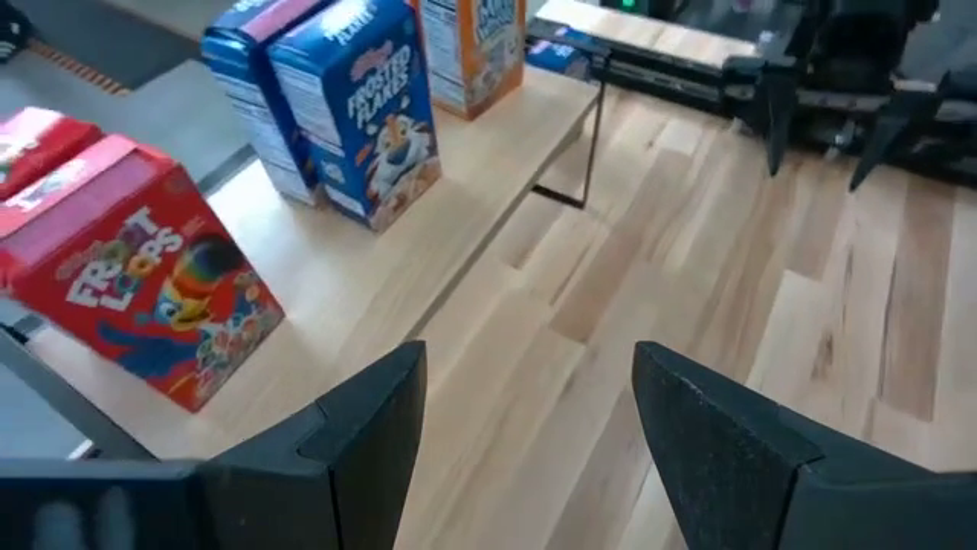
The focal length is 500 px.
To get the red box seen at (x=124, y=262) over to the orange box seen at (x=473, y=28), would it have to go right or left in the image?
Right.

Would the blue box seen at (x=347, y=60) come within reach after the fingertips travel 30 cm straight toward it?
Yes.

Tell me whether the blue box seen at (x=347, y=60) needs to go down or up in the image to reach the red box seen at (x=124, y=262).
Down.

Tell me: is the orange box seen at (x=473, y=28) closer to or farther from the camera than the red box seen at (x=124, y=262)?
Farther.

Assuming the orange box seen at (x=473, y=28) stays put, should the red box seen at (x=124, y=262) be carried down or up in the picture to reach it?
Up.

